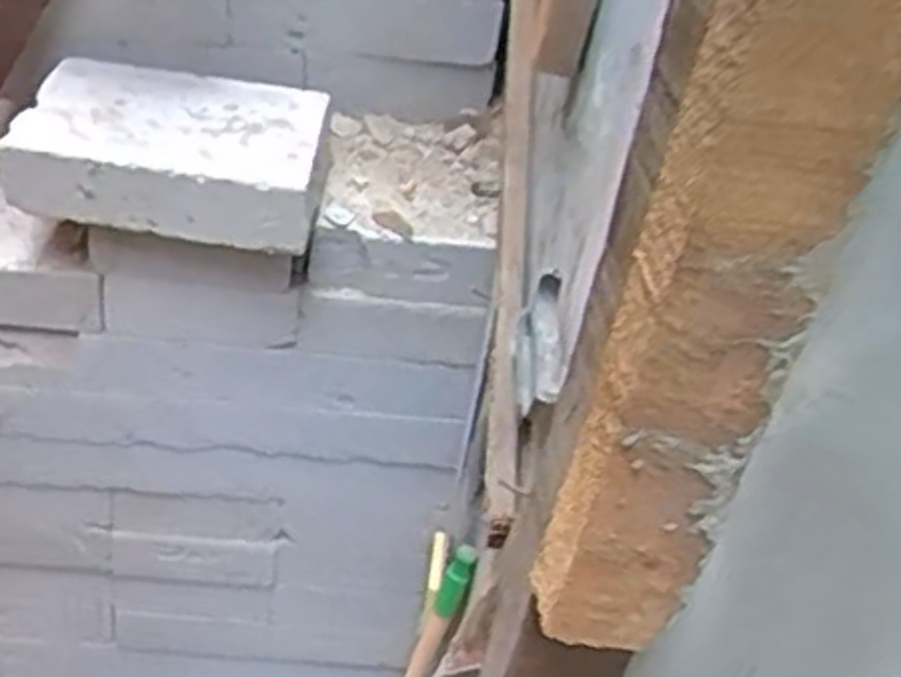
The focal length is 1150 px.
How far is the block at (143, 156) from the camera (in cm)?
112.2
